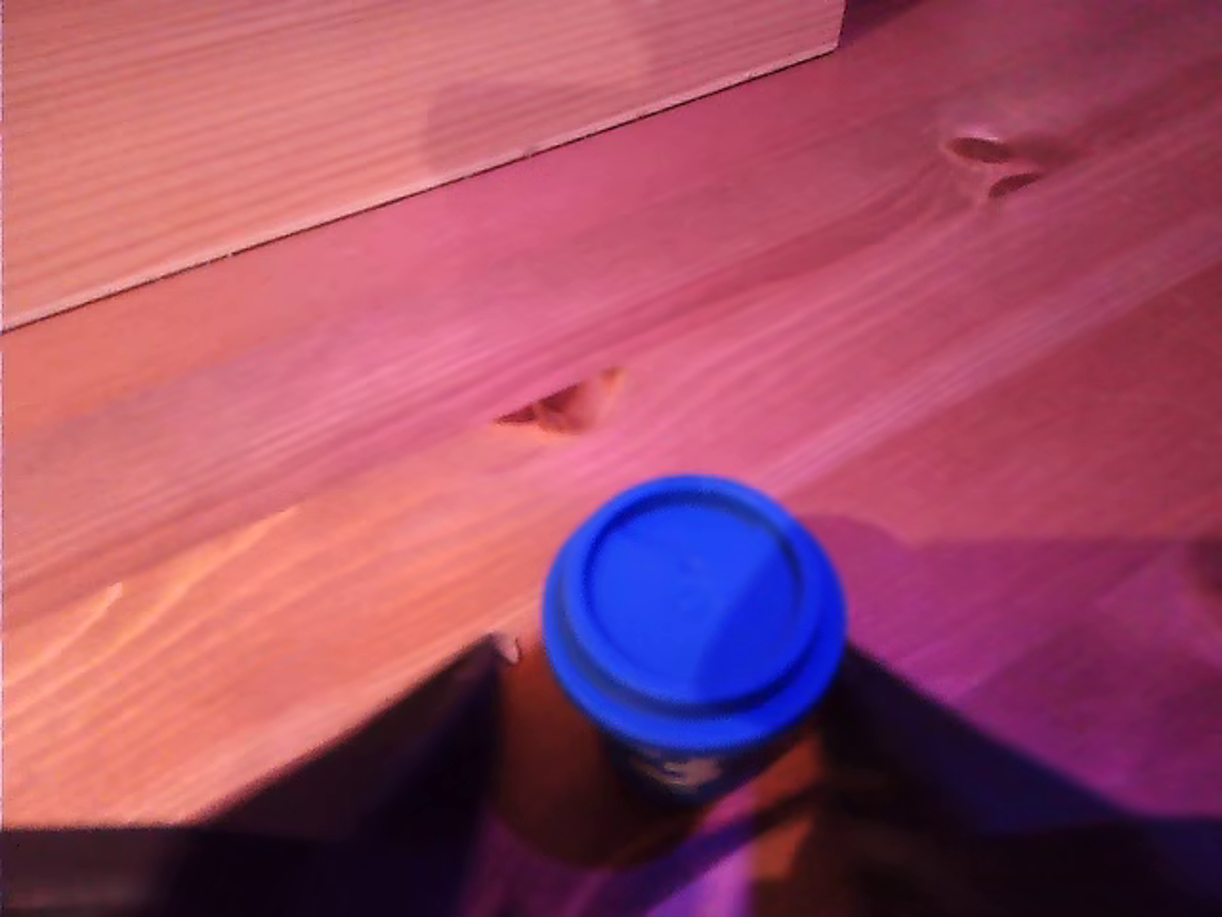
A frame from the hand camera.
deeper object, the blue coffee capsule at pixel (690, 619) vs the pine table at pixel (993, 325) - The pine table.
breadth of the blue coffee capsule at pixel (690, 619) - 3 centimeters.
